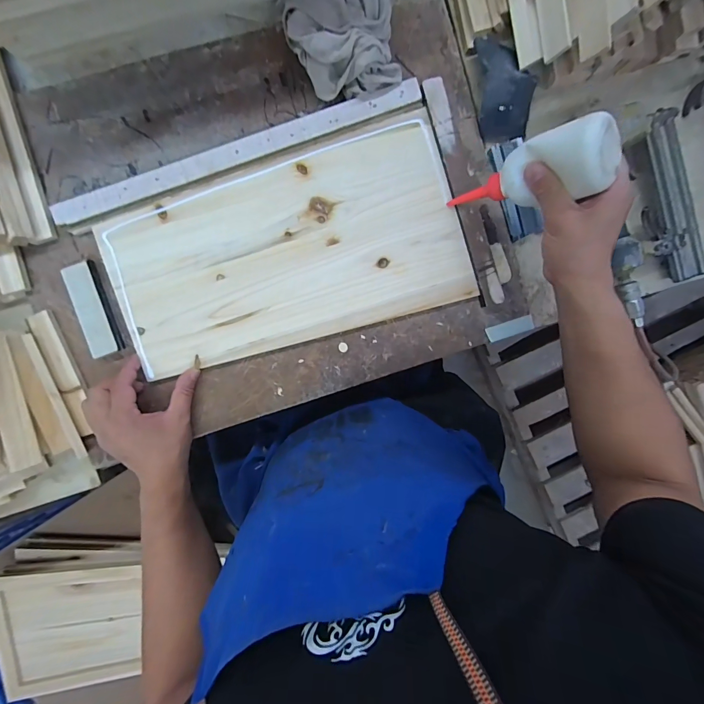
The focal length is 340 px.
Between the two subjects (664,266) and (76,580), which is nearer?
(664,266)

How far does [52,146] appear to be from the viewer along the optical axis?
0.410 metres

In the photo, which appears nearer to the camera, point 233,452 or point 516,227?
point 516,227

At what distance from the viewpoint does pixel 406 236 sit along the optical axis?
16.89 inches

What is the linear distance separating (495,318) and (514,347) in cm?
67.3

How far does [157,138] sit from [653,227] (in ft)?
2.067

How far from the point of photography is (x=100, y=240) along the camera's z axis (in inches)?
16.07

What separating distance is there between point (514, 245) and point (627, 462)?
0.282m

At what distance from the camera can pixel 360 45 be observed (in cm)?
37.4

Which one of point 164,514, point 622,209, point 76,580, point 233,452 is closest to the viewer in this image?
point 622,209

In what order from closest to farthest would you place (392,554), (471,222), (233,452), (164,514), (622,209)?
1. (392,554)
2. (622,209)
3. (164,514)
4. (471,222)
5. (233,452)

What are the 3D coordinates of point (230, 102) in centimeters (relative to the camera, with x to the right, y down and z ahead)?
(-14.9, -30.5, 42.0)

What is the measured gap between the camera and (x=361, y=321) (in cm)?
43.3

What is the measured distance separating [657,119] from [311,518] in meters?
0.602

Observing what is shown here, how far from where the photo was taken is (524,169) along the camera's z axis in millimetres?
339

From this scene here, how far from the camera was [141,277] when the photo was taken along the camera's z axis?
415 millimetres

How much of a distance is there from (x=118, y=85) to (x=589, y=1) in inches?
21.28

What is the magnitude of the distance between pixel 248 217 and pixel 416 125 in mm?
236

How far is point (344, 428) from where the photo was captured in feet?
1.434

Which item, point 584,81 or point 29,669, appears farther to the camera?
point 29,669

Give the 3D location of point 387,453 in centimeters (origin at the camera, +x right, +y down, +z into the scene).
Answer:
(3.9, 11.2, 37.6)

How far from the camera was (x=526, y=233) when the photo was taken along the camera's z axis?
17.46 inches

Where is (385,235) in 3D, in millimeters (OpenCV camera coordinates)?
(42, -145, 429)
